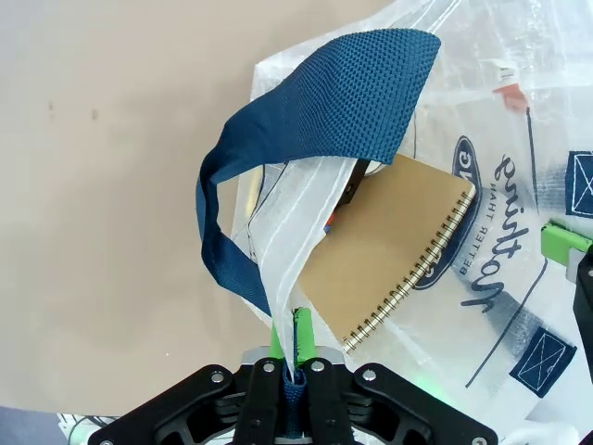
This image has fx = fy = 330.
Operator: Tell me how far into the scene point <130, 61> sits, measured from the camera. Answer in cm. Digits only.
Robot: 28.7
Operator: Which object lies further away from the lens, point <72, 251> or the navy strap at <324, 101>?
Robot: point <72, 251>
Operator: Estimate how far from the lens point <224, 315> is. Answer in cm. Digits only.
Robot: 39.6
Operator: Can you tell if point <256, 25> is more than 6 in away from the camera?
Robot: Yes
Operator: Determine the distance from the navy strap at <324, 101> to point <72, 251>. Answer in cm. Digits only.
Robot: 35.6
